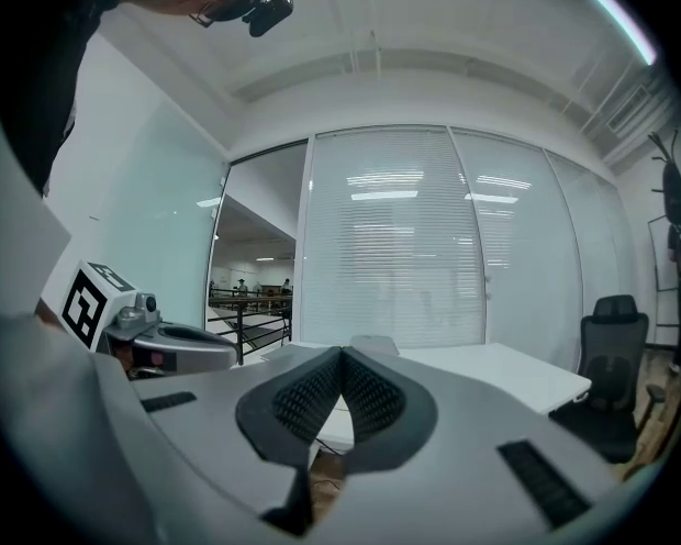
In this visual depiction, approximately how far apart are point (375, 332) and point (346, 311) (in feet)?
0.628

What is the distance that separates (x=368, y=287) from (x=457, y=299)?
49.4 cm

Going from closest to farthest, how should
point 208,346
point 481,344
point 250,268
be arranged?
point 208,346 → point 481,344 → point 250,268

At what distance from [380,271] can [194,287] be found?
1.432m

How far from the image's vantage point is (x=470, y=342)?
73.2cm

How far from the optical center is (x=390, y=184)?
0.938 meters

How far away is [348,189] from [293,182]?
2.295m

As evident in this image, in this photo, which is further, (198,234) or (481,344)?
(198,234)

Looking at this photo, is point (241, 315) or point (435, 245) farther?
point (241, 315)

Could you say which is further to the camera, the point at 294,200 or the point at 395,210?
the point at 294,200

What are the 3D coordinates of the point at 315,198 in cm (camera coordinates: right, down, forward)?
(-16.5, -49.3, 103.4)

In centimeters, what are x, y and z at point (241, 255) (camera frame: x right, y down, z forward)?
(-261.6, -43.6, 395.7)

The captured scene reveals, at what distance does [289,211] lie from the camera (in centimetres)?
317.8

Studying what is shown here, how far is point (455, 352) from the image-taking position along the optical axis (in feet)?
2.246

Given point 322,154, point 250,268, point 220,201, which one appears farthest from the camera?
point 250,268

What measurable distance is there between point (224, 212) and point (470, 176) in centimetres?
457.6

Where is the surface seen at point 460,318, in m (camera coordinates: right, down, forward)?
(0.645, 0.249, 0.762)

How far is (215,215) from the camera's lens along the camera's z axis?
127.8 centimetres

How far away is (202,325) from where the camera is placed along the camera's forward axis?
1144 mm

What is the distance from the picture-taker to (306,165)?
1.083m

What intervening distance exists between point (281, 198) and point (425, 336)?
311.7cm

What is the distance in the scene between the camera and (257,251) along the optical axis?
12.713 ft

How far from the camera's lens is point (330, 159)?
3.469ft
